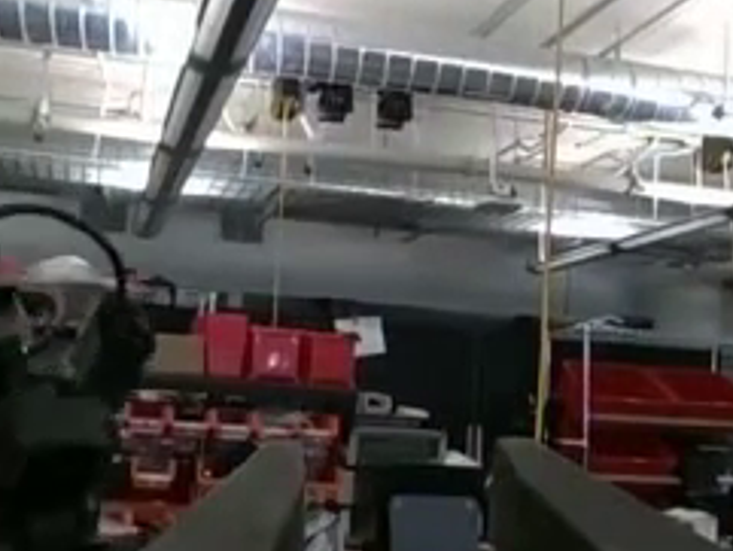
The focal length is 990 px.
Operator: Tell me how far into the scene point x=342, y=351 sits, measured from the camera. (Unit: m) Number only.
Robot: 2.55
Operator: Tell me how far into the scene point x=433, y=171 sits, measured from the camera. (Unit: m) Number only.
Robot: 4.88
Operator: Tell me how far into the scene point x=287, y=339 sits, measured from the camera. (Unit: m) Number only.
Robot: 2.52
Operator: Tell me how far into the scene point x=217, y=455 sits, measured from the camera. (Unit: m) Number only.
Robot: 2.42
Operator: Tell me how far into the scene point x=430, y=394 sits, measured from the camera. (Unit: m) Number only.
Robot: 4.69
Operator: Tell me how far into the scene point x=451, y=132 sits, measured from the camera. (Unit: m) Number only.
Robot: 4.71
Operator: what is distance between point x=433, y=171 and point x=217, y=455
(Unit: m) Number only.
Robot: 2.72
